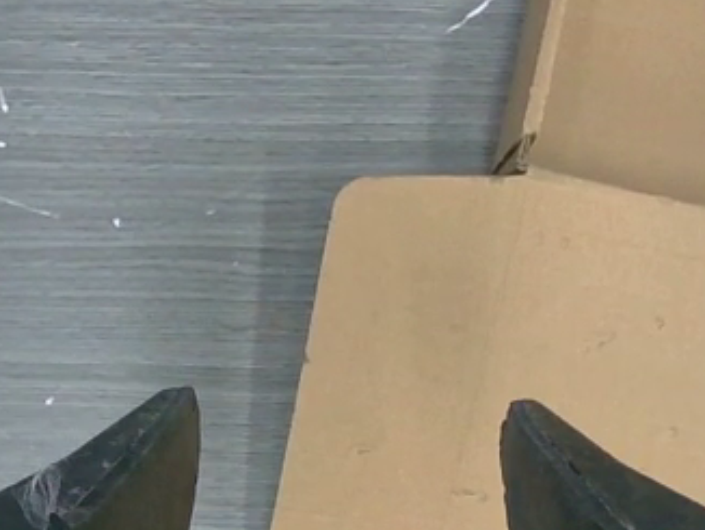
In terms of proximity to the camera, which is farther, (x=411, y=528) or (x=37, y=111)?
(x=37, y=111)

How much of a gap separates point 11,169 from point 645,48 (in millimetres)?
249

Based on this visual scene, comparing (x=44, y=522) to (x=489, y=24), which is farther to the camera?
(x=489, y=24)

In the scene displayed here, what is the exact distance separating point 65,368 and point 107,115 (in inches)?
3.90

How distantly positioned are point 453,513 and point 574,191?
0.379 feet

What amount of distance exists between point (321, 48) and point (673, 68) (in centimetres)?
13.6

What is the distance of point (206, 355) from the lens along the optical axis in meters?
0.321

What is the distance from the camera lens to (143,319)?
323 millimetres

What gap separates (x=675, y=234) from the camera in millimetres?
263

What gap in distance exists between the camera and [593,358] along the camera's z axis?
27.1cm

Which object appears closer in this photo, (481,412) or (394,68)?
(481,412)

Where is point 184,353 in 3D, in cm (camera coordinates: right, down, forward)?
(-6.4, 3.4, 32.1)

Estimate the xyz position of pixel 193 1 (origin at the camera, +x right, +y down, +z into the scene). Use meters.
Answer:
(-0.062, -0.103, 0.337)

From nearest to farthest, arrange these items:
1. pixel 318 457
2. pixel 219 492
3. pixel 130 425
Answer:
pixel 130 425
pixel 318 457
pixel 219 492

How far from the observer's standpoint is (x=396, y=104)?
330 millimetres

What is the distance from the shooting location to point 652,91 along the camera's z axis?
1.071ft

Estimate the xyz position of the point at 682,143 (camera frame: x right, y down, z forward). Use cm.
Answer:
(12.5, -4.6, 32.4)

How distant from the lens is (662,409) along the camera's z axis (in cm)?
27.1

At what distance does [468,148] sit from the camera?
1.073 ft

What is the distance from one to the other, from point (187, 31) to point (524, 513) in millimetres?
261

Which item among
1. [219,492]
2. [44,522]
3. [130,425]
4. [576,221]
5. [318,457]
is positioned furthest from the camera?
[219,492]

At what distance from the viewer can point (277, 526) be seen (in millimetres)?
292

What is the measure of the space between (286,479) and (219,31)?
0.173 metres
